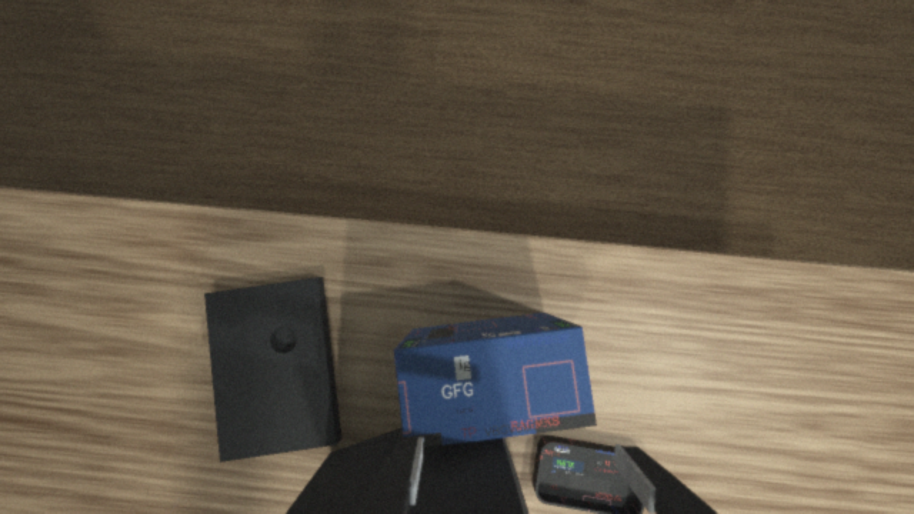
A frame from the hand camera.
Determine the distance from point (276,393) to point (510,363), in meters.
0.188 m
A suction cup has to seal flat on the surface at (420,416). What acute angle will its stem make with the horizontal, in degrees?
90 degrees
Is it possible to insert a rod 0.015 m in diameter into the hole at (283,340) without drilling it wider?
Yep
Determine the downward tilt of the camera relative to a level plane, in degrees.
86 degrees
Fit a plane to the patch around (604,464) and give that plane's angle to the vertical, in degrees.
90 degrees
